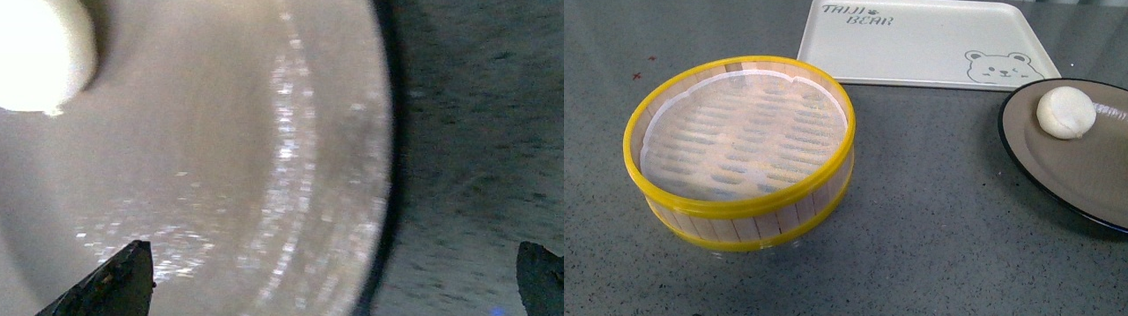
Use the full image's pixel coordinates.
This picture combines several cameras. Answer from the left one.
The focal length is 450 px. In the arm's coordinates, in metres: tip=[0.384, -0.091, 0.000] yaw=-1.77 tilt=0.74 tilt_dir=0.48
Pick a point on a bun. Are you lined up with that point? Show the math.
Bun: pixel (16, 34)
Spot straight below the gripper: (394, 228)
Offset right in the image ≈ -0.134 m
Offset up in the image ≈ 0.069 m
Image right, in the arm's axes = (cos(yaw), sin(yaw)) = (cos(-1.77), sin(-1.77)) = (-0.198, -0.980)
Image up, in the arm's axes = (-sin(yaw), cos(yaw)) = (0.980, -0.198)
Move = offset right × image right + offset up × image up = -0.134 × (-0.198, -0.980) + 0.069 × (0.980, -0.198) = (0.094, 0.118) m
Goal = tip + move = (0.384, -0.091) + (0.094, 0.118) = (0.478, 0.027) m
Length of the move = √(0.094² + 0.118²) = 0.151 m
Lined up (within 0.02 m)? 0.151 ≥ 0.02, so no
